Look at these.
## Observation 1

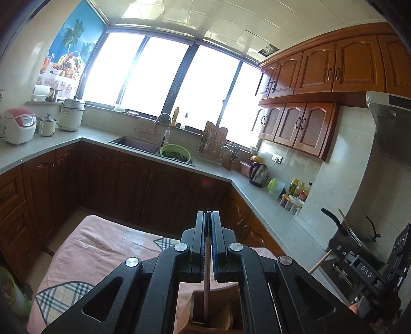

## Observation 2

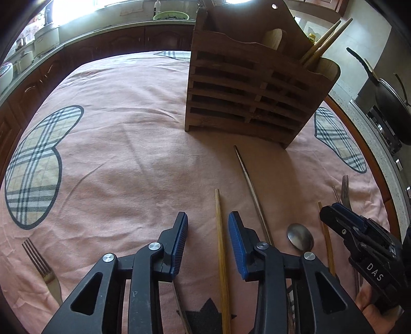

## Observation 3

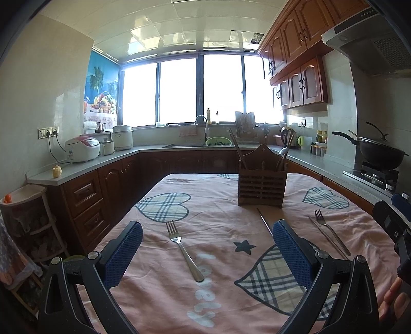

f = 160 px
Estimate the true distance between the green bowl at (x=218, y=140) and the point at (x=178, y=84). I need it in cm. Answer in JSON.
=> {"answer_cm": 111.9}
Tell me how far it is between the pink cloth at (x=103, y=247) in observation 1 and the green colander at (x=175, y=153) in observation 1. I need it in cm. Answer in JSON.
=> {"answer_cm": 125.8}
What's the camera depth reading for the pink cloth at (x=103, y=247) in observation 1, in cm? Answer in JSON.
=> {"answer_cm": 32.3}
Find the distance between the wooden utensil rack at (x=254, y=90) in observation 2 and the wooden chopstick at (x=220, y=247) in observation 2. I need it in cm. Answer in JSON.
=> {"answer_cm": 15.1}
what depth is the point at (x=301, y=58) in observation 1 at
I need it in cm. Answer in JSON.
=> {"answer_cm": 95.1}
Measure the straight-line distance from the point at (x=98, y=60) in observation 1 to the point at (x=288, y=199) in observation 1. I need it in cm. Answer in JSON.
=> {"answer_cm": 264.0}
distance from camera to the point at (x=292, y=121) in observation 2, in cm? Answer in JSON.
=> {"answer_cm": 16.9}
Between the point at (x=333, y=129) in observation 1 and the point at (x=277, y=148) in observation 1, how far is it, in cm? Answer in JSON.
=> {"answer_cm": 76.6}
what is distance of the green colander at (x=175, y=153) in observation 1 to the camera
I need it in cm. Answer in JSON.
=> {"answer_cm": 151.4}
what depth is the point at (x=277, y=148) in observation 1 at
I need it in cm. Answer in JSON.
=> {"answer_cm": 156.9}
